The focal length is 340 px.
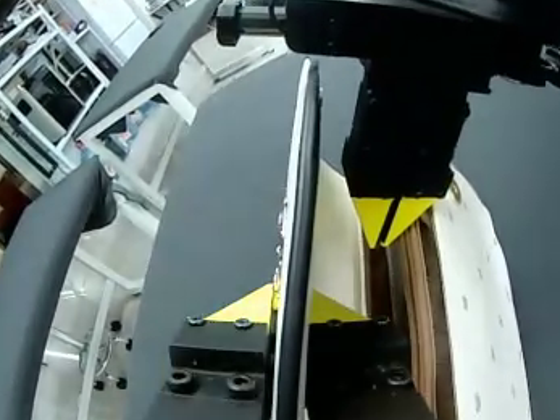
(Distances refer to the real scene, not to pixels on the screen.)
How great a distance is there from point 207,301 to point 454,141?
1.135 ft

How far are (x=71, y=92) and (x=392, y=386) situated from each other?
4053mm

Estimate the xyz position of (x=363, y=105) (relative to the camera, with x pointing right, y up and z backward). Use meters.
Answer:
(0.033, 0.040, -0.125)

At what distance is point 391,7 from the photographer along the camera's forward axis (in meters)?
0.082

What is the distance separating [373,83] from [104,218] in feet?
3.800

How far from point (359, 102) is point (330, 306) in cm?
8.0

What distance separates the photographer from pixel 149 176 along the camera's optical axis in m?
2.729

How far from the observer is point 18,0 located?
2.823m

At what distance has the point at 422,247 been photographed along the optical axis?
15.7cm

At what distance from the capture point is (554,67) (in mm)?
101

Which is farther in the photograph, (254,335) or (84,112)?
(84,112)

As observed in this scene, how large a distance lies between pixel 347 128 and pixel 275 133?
13.2 cm

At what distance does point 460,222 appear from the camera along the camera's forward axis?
0.576ft

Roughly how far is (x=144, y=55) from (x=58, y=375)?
214.9 centimetres

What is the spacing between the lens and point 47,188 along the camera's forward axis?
8.885ft

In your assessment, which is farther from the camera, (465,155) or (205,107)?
(205,107)

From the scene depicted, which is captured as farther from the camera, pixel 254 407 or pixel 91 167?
pixel 91 167

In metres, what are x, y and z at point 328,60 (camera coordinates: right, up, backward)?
(0.089, 0.271, -0.578)

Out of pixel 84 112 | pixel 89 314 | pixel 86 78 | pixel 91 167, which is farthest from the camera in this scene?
pixel 86 78

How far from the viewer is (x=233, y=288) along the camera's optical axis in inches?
15.48

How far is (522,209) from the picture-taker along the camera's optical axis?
255mm

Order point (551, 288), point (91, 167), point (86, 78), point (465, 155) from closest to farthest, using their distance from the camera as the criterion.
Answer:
point (551, 288), point (465, 155), point (91, 167), point (86, 78)

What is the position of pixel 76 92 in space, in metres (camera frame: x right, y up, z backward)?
(-2.352, 1.266, -3.251)
